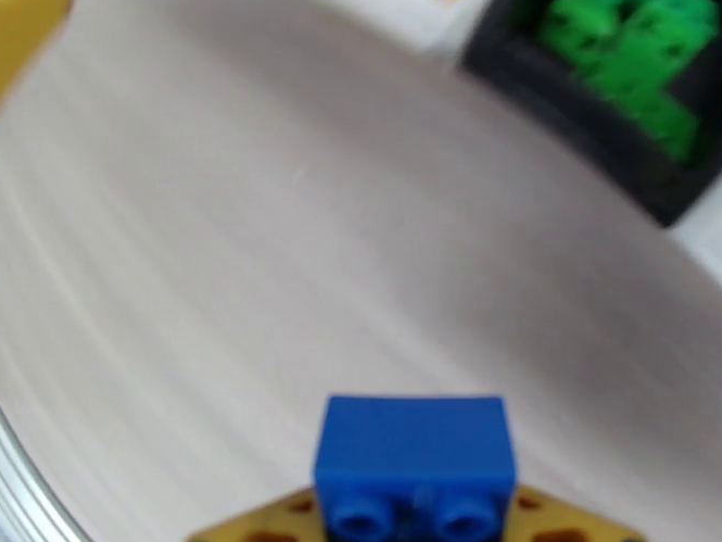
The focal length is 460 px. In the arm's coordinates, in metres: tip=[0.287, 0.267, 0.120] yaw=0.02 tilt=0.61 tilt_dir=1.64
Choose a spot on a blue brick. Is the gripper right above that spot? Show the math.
Blue brick: at (414, 473)
Where the gripper would land: (429, 504)
Gap right in the picture ≈ -0.002 m
Gap up in the picture ≈ 0.017 m
Picture right, in the arm's axes = (cos(yaw), sin(yaw)) = (cos(0.02), sin(0.02)) = (1.000, 0.020)
Picture up, in the arm's axes = (-sin(yaw), cos(yaw)) = (-0.020, 1.000)
Move = gap right × picture right + gap up × picture up = -0.002 × (1.000, 0.020) + 0.017 × (-0.020, 1.000) = (-0.002, 0.017) m
Goal = tip + move = (0.287, 0.267) + (-0.002, 0.017) = (0.285, 0.284) m
Length of the move = √((-0.002)² + 0.017²) = 0.017 m
Lined up (within 0.02 m)? 0.017 < 0.02, so yes
